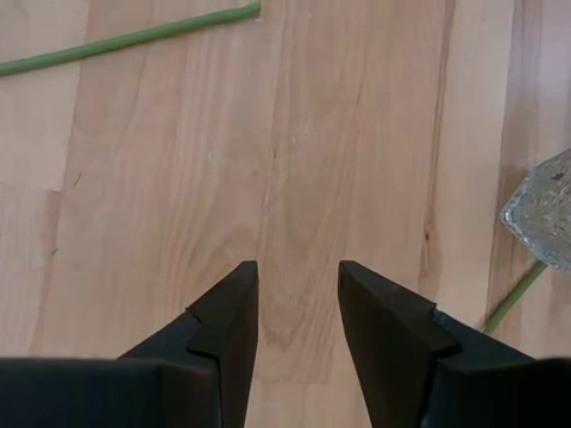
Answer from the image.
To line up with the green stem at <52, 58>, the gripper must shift left.
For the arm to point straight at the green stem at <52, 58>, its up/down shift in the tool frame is 6 centimeters up.
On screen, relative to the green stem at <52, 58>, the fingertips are lower.
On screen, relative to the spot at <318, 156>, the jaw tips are lower.
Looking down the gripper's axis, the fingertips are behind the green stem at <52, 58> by 9 centimeters.
